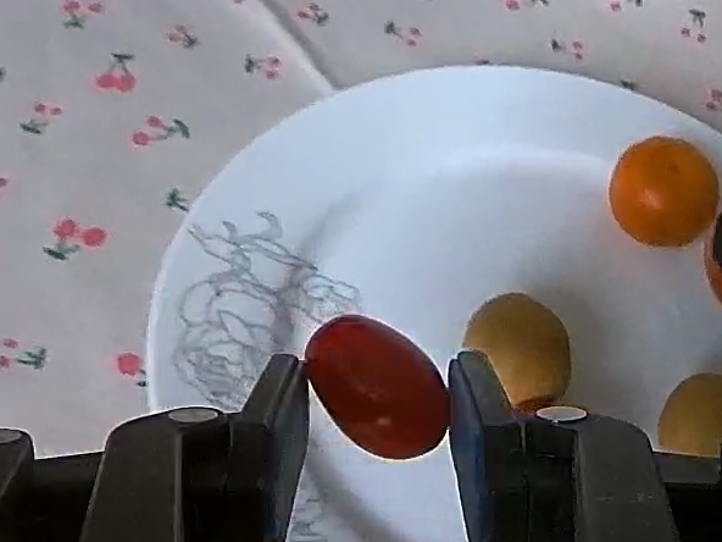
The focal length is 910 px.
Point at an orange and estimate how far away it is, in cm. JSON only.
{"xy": [665, 191], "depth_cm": 25.3}
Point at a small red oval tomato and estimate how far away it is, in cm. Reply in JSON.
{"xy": [373, 379], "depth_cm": 14.5}
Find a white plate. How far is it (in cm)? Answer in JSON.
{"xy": [415, 197], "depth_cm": 27.1}
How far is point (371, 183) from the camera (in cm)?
27.0
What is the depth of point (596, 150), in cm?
28.6
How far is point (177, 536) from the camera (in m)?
0.075
